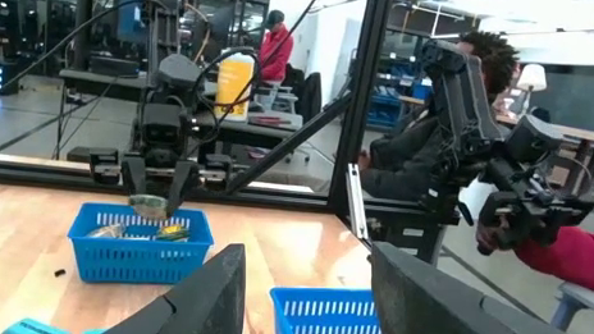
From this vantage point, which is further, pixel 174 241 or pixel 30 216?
pixel 30 216

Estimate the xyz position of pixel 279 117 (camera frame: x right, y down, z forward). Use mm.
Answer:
(-68, -184, 1548)

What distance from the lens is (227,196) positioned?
0.773 m

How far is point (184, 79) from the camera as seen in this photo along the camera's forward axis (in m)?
0.549

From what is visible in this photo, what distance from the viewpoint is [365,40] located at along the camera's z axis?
29.45 inches

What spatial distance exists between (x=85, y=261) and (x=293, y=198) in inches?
18.17

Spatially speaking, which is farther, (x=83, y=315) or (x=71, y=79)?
(x=71, y=79)

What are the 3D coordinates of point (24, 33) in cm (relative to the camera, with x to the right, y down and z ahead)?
(-273.1, -133.8, 399.0)

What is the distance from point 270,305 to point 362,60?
47.7 cm

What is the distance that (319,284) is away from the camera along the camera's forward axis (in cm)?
53.0

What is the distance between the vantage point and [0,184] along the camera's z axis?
64.1cm

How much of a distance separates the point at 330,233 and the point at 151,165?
0.336 metres

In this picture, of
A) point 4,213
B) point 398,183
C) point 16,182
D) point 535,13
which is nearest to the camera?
point 4,213

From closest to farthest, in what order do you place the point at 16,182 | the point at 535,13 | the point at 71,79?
the point at 16,182 < the point at 71,79 < the point at 535,13

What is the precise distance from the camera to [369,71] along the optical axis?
0.761 meters

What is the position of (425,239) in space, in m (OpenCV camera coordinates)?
(0.267, 0.153, 0.882)

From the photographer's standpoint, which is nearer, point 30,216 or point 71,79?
point 30,216

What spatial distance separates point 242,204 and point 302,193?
0.445ft

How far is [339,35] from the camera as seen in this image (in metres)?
3.830

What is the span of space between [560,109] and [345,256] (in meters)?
3.864

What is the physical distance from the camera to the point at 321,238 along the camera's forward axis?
684mm

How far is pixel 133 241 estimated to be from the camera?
426mm

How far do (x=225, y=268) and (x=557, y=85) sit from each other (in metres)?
4.386
